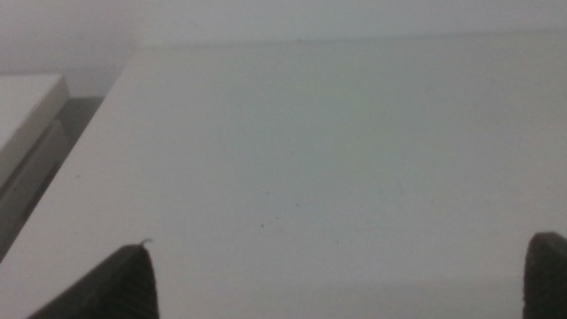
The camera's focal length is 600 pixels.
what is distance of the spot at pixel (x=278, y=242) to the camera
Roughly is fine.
about 0.38m
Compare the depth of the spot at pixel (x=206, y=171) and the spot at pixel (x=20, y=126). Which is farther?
the spot at pixel (x=20, y=126)
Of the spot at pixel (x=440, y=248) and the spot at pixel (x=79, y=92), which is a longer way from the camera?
the spot at pixel (x=79, y=92)
